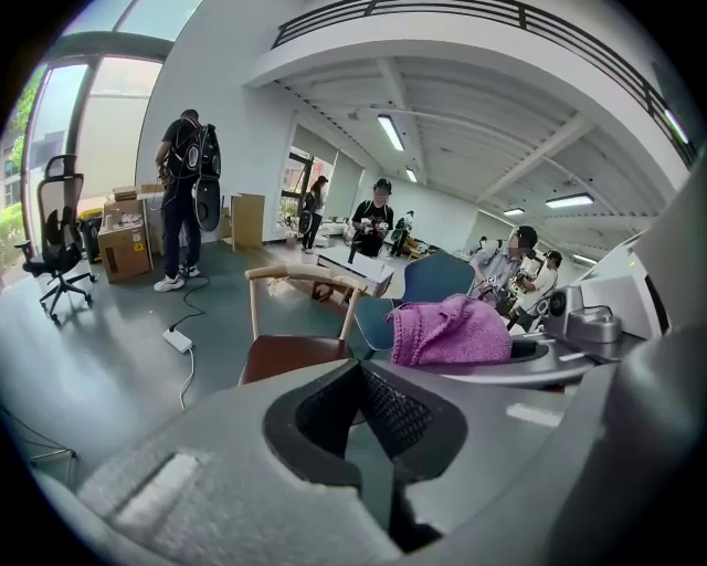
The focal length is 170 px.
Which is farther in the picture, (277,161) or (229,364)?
(277,161)

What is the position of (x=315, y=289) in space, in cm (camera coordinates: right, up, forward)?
(-38.3, -7.6, 153.5)

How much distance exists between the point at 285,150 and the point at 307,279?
10.488 feet

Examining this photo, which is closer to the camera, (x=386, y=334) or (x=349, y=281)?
(x=349, y=281)

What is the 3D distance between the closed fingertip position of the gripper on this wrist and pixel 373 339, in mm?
619

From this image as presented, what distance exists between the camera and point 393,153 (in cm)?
367.1

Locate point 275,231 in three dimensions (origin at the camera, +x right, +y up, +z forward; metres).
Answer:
(-1.634, 1.003, 3.119)

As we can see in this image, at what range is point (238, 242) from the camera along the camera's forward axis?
239.9cm

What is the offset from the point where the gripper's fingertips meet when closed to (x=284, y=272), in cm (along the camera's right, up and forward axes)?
(-23.4, 8.0, 39.0)

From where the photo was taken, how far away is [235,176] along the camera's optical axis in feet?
6.348

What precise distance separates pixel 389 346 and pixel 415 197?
527.1 cm

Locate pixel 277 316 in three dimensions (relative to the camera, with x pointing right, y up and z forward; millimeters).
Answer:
(-605, -277, 1205)

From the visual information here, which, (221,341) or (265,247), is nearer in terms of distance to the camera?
(221,341)

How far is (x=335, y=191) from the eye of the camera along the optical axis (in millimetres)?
4462

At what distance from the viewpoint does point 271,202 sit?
107.79 inches

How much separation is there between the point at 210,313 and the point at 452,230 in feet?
19.495

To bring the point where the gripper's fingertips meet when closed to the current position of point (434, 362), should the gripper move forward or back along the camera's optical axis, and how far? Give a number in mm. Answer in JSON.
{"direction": "back", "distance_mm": 21}

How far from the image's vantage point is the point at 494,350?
0.082 metres

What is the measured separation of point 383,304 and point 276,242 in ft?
10.058

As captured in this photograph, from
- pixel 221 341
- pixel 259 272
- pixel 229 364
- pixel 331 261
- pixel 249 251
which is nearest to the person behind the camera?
pixel 259 272

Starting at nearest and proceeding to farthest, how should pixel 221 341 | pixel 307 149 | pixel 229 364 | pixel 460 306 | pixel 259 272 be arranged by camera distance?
pixel 460 306, pixel 259 272, pixel 229 364, pixel 221 341, pixel 307 149

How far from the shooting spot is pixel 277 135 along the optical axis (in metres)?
2.134

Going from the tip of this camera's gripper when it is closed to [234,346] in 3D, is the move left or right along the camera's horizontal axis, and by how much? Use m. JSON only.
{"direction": "left", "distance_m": 0.745}

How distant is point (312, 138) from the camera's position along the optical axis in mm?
2880

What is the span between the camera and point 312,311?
4.592 feet

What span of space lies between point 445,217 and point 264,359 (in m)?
5.756

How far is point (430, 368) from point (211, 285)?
1.752 m
